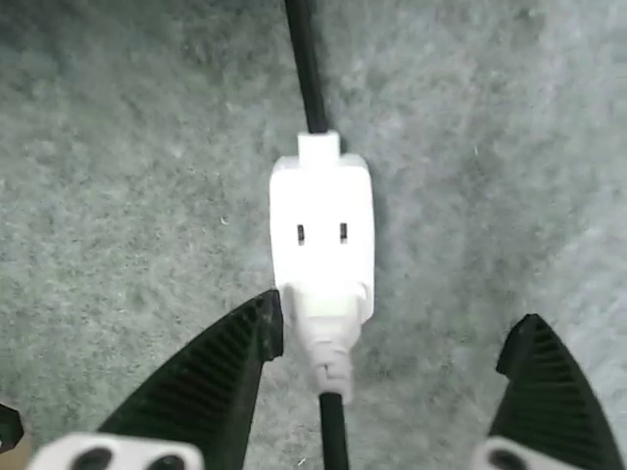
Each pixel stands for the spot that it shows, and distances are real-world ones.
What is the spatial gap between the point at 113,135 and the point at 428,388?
14.4cm

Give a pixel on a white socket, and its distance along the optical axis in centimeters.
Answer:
[321, 220], 12.4 centimeters

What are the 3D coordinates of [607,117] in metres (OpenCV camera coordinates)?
(0.085, -0.035, 0.132)

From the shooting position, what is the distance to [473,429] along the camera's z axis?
0.184 meters

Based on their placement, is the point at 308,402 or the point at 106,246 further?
the point at 308,402

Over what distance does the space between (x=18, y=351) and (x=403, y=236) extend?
0.476 feet

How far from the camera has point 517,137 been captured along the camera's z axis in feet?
0.439

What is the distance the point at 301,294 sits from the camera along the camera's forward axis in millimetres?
126

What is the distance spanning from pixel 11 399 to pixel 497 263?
0.190 meters

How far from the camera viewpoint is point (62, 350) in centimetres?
16.2

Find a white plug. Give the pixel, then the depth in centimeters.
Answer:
[323,329], 12.0 centimeters

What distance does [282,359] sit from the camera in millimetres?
167

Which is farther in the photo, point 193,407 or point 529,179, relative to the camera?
point 529,179

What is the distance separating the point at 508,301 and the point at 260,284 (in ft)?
0.291

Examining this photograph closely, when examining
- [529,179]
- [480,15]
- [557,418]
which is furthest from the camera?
[529,179]

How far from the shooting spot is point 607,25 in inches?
4.77

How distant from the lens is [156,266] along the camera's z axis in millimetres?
149

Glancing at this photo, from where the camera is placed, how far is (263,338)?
0.113 meters

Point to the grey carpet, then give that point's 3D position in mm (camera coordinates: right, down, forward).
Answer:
(118, 148), at (-61, -26, 131)

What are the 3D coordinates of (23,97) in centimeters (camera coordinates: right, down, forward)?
(-8.5, -3.9, 12.5)
